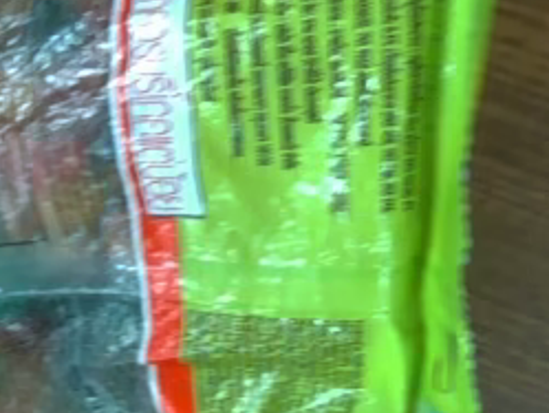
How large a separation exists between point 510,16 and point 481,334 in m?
0.071

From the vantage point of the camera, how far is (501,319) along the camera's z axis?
16.2cm

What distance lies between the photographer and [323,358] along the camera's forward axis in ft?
0.480

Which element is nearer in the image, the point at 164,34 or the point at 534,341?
the point at 164,34

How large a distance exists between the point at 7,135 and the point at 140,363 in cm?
5.4

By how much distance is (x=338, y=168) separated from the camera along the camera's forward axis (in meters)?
0.134

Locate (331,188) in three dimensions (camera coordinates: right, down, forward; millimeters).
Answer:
(11, -3, 135)

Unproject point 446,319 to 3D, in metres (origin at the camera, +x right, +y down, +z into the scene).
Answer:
(0.033, 0.022, 0.135)

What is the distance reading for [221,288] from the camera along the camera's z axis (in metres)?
0.145

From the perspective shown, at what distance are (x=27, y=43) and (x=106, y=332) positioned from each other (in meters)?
0.061

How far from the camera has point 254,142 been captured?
13.6 centimetres

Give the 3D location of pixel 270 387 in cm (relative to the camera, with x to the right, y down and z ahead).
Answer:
(-0.1, 3.9, 15.1)

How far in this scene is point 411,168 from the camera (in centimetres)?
13.1

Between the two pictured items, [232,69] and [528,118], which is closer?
[232,69]

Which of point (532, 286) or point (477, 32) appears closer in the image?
point (477, 32)

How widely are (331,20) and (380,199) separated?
1.31 inches

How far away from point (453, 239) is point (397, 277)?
0.013 m

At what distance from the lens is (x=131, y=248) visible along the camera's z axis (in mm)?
146

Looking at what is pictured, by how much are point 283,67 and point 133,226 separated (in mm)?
44

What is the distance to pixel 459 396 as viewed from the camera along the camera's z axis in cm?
13.4

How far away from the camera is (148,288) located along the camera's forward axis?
149 mm
